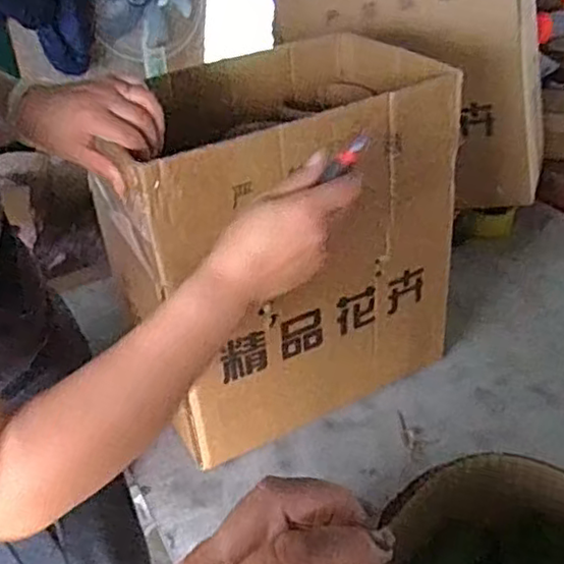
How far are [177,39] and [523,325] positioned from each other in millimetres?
1564

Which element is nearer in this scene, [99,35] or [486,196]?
[486,196]

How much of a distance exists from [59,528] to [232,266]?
1.322 ft

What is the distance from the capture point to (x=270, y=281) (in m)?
0.534

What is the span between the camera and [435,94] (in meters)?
0.730

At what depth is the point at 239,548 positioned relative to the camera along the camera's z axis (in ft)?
0.913

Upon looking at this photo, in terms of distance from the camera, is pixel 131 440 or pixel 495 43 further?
pixel 495 43

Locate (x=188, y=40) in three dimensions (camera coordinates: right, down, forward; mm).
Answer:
(-298, -772, 2141)

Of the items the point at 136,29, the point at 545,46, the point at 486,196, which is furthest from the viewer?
the point at 136,29

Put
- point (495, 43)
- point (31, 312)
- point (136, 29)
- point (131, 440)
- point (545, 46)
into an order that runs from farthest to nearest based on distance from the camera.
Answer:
1. point (136, 29)
2. point (545, 46)
3. point (495, 43)
4. point (31, 312)
5. point (131, 440)

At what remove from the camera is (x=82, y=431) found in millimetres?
490

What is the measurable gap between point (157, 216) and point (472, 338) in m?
0.569

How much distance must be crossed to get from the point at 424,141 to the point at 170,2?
155.4 cm

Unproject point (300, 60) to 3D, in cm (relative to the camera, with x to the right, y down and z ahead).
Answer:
(2.5, -29.4, 89.3)

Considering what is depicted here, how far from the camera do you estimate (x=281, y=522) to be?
284 mm

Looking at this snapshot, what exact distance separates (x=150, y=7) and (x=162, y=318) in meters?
1.797

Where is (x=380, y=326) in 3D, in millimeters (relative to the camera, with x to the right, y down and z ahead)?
(128, 58, 871)

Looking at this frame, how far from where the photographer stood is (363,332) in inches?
34.02

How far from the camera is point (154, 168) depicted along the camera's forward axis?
0.621m

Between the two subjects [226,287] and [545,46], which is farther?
[545,46]

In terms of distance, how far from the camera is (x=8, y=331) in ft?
2.110

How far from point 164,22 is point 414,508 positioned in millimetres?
2049

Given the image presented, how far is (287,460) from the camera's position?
2.816 feet
